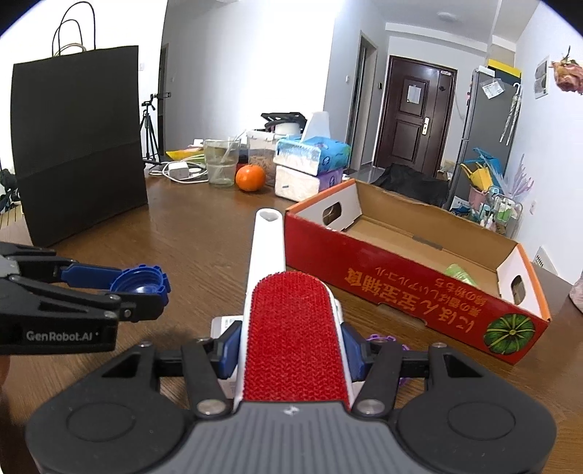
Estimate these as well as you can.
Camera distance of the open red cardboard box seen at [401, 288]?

Approximately 26.7 centimetres

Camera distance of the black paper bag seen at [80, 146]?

Approximately 31.7 centimetres

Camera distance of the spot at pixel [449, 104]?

Approximately 327.5 centimetres

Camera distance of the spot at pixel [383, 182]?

Approximately 168.0 centimetres

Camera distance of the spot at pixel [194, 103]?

Approximately 325.8 centimetres

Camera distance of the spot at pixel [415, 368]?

Approximately 8.4 centimetres

